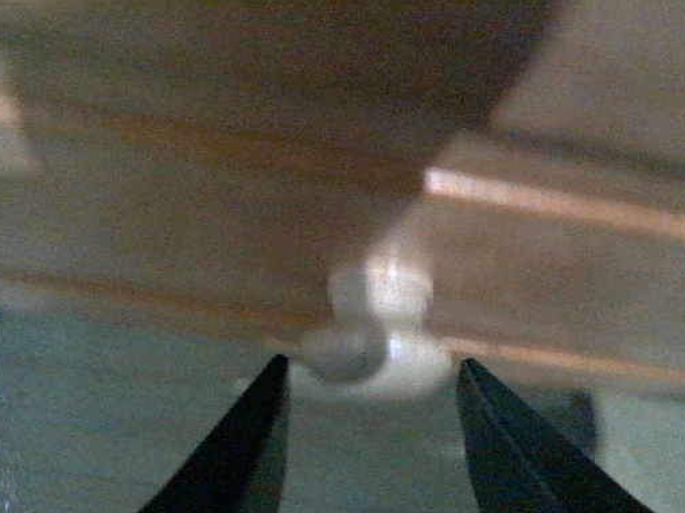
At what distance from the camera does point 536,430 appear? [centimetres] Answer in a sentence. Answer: I'd estimate 7.9 cm.
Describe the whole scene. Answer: This is a blurry, dim close-up of what looks like brown wooden furniture with a pale, shiny knob near the middle. Two dark gripper fingers reach in from the bottom, on either side of the area below the knob. The lower part of the view is a dull grey-green surface.
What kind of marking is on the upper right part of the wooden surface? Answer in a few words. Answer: A bright highlight along an edge
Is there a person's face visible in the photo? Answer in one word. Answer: No
